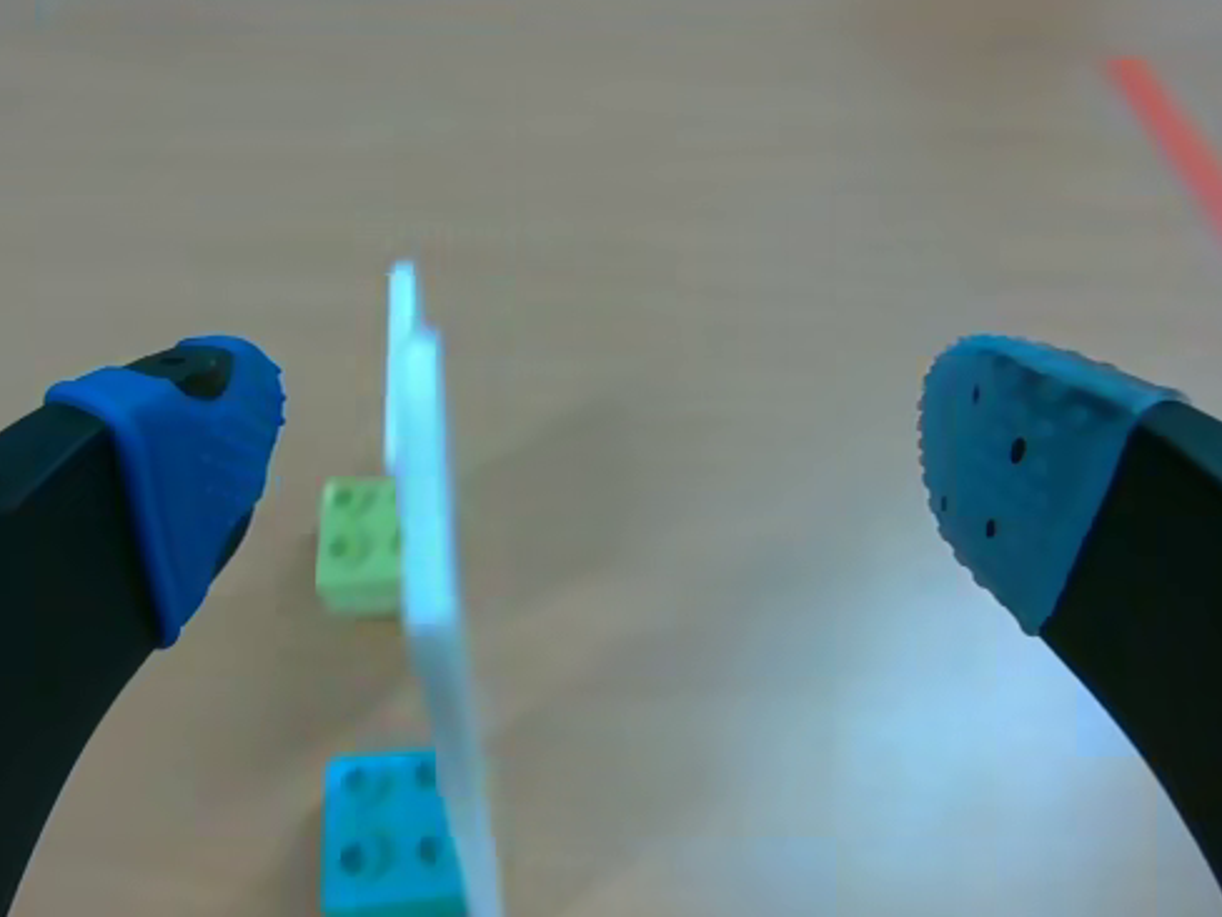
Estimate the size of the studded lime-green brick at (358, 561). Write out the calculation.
Physical size ≈ 3.9 cm
Endpoints: (358, 477), (358, 615)
Size in pixels = 615 − 477 = 138 px
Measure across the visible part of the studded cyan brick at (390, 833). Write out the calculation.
Physical size ≈ 2.8 cm
Endpoints: (324, 833), (449, 833)
Size in pixels = 449 − 324 = 125 px
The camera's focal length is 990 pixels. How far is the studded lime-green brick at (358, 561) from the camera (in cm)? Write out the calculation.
Distance from the camera = focal length × physical size ÷ size in pixels = 990 × 3.9 ÷ 138 = 28.0 cm
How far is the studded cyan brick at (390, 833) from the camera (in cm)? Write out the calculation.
Distance from the camera = focal length × physical size ÷ size in pixels = 990 × 2.8 ÷ 125 = 22.2 cm
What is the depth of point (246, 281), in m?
0.372
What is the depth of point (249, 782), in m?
0.244
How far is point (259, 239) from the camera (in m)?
0.388
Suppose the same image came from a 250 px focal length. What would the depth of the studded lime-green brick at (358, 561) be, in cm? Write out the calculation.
Distance from the camera = focal length × physical size ÷ size in pixels = 250 × 3.9 ÷ 138 = 7.1 cm
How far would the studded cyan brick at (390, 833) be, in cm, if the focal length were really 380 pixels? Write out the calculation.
Distance from the camera = focal length × physical size ÷ size in pixels = 380 × 2.8 ÷ 125 = 8.5 cm
